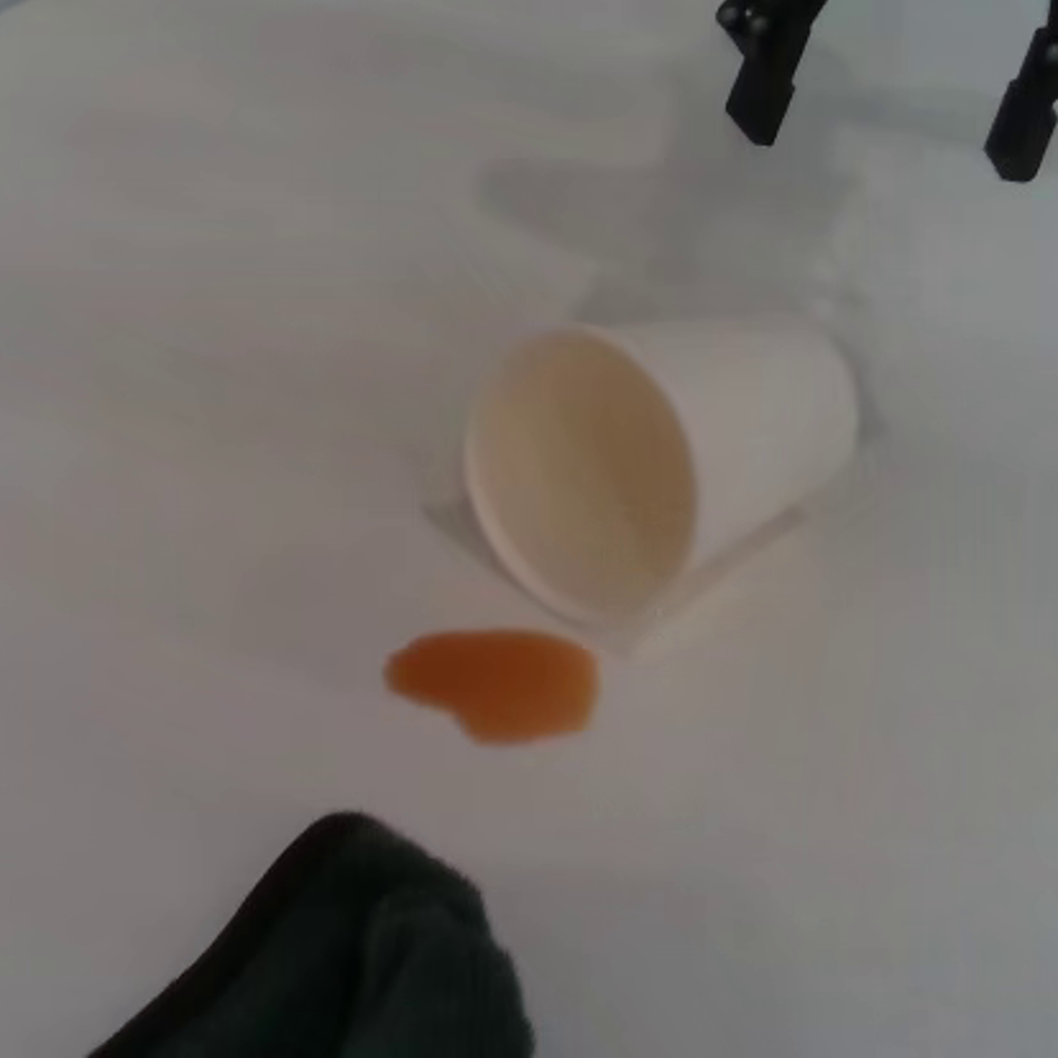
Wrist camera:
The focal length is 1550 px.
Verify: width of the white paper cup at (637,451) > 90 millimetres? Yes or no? no
